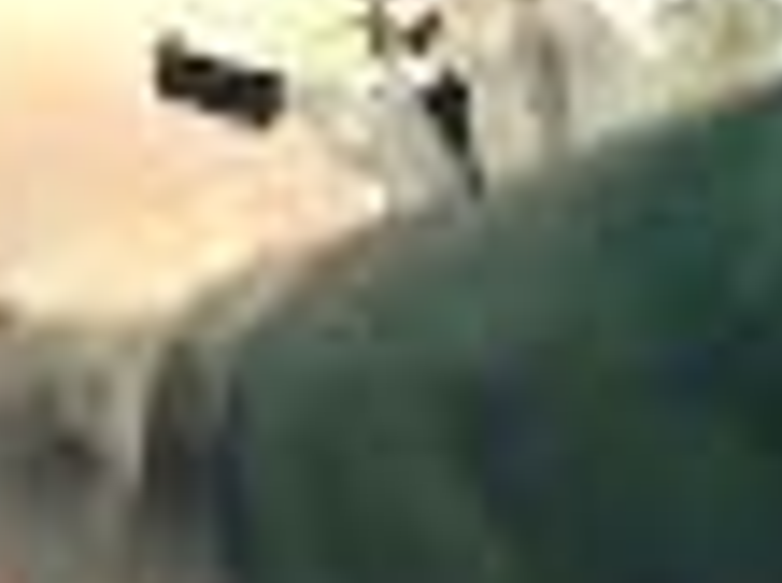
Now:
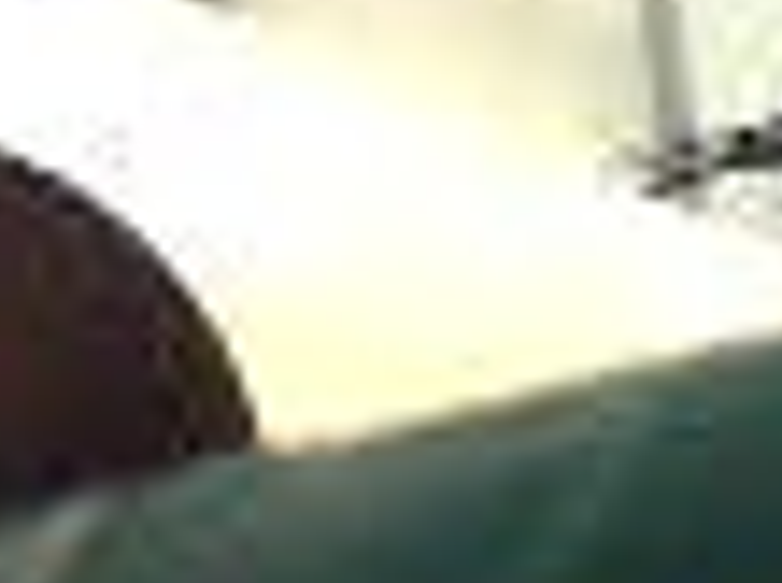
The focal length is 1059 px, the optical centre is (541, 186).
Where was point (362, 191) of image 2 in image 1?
out of view
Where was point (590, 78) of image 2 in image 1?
out of view
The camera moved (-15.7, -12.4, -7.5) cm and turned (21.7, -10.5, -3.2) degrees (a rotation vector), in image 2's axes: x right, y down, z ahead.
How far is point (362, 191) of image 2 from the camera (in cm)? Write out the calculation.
Same point in image 1: out of view, so can't triangulate
Depth by eye ≈ 56.1 cm
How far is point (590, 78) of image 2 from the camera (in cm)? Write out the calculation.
Same point in image 1: out of view, so can't triangulate
Depth by eye ≈ 201.9 cm
